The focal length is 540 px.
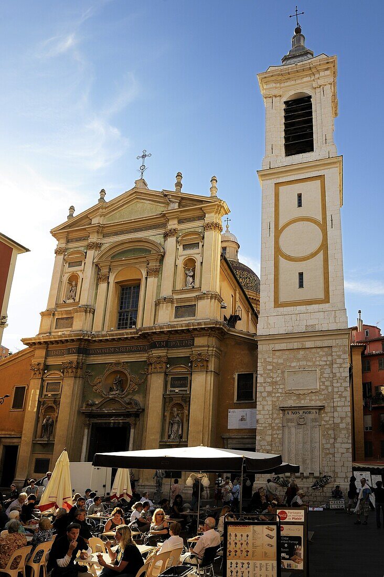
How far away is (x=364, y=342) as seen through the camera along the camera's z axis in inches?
1700

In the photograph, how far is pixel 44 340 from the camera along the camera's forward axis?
92.3ft

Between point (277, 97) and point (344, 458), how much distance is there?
18311 mm

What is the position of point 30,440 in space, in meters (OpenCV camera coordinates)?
(-7.83, 7.40, 26.34)

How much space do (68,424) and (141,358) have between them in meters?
4.62

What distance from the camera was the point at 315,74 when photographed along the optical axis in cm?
2762

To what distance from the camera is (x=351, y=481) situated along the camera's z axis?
1853 cm

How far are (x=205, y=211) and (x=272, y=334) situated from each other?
7.84 meters

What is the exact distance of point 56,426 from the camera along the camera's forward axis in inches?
1019

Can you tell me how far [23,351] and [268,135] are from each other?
1720 centimetres

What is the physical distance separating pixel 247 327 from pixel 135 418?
13.4m

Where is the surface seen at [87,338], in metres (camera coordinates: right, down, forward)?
(-5.19, 2.47, 27.03)

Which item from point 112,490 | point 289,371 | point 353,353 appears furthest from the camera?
point 353,353

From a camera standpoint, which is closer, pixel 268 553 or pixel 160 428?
pixel 268 553

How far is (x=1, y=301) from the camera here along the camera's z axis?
59.4ft

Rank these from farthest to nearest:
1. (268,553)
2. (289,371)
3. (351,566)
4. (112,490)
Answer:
(289,371) → (112,490) → (351,566) → (268,553)

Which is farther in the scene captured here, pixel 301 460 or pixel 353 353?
pixel 353 353

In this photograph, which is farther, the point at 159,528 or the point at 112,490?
the point at 112,490

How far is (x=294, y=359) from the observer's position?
22094mm

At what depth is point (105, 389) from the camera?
2641cm

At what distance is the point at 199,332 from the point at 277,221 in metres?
6.32

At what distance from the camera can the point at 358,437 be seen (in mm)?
38312

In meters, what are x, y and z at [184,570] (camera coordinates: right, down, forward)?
(-0.11, 4.04, 7.75)
